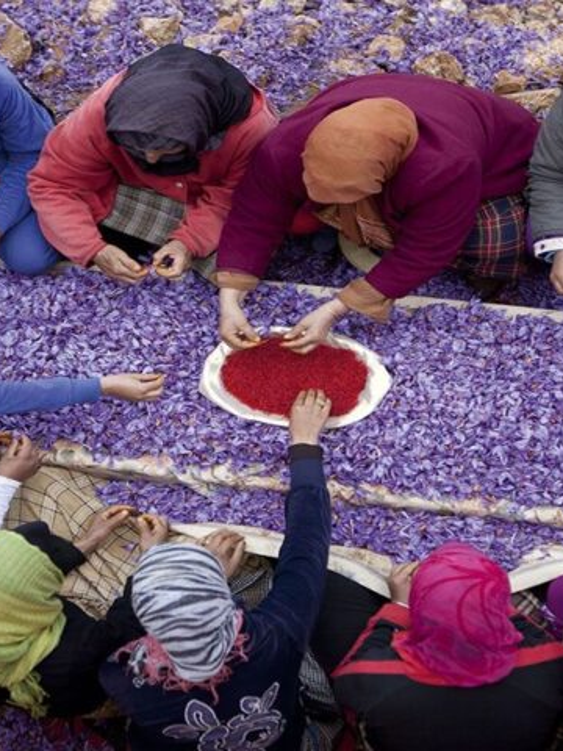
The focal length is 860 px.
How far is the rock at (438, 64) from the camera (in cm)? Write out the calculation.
Edges: (412, 65), (465, 79)
Actual span ≈ 24.5 cm
Apparent span = √((465 - 412)² + (79 - 65)²) = 55 px
Depth = focal length × actual span / apparent span = 860 × 24.5 / 55 = 383.1 cm
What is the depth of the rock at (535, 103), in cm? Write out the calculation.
Edges: (502, 95), (560, 89)
Actual span ≈ 25.5 cm
Apparent span = √((560 - 502)² + (95 - 89)²) = 58 px
Depth = focal length × actual span / apparent span = 860 × 25.5 / 58 = 378.1 cm
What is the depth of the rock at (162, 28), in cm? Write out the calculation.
Edges: (139, 27), (180, 27)
Actual span ≈ 20.0 cm
Apparent span = 180 - 139 = 41 px
Depth = focal length × actual span / apparent span = 860 × 20.0 / 41 = 419.5 cm
